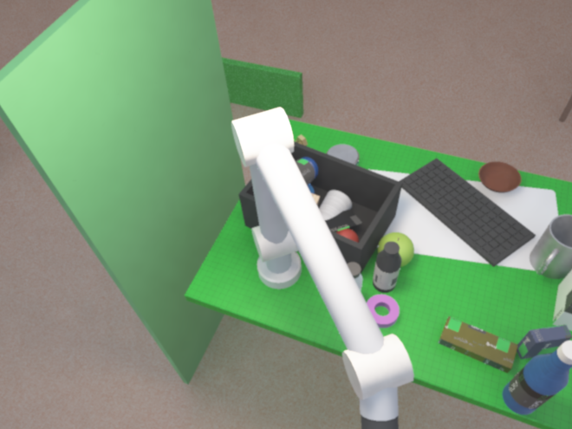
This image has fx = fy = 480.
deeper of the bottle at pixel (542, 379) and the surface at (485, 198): surface at (485, 198)
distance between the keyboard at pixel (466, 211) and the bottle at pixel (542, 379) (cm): 46
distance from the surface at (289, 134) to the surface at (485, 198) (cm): 63
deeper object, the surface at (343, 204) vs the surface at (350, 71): surface at (350, 71)
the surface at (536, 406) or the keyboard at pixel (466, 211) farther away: keyboard at pixel (466, 211)
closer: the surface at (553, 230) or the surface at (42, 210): surface at (553, 230)
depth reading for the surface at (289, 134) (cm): 74
